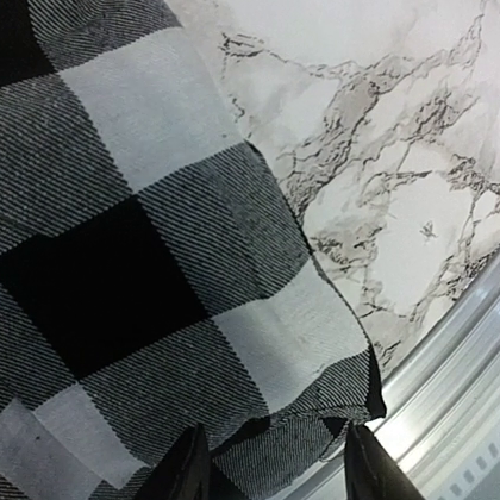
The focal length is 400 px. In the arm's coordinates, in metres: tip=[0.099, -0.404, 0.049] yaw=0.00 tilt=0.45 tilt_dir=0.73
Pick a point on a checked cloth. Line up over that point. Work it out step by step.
Checked cloth: pixel (105, 282)
Going straight down, the gripper lands at: (258, 415)
Offset right in the image: about -0.037 m
Offset up in the image: about 0.044 m
Image right, in the arm's axes = (cos(yaw), sin(yaw)) = (cos(0.00), sin(0.00)) = (1.000, 0.000)
Image up, in the arm's axes = (-sin(yaw), cos(yaw)) = (0.000, 1.000)
Move = offset right * image right + offset up * image up = -0.037 * (1.000, 0.000) + 0.044 * (0.000, 1.000) = (-0.037, 0.044) m
New position = tip + move = (0.099, -0.404) + (-0.037, 0.044) = (0.062, -0.360) m
Length of the move = sqrt((-0.037)^2 + 0.044^2) = 0.057 m
Lined up to begin with (within 0.02 m)? 0.057 >= 0.02, so no
